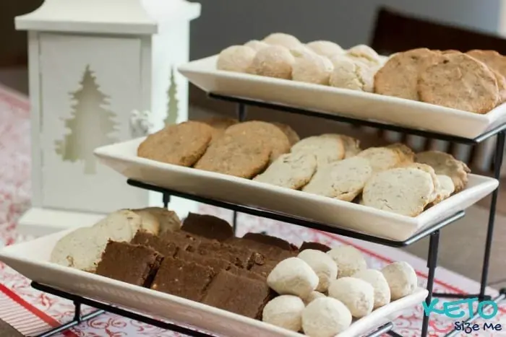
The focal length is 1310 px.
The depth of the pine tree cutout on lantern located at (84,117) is 136 cm.
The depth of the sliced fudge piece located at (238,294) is 101 cm.
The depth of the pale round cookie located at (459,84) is 109 cm.
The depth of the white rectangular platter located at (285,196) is 105 cm.
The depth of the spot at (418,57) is 113 cm.
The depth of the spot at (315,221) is 107 cm.
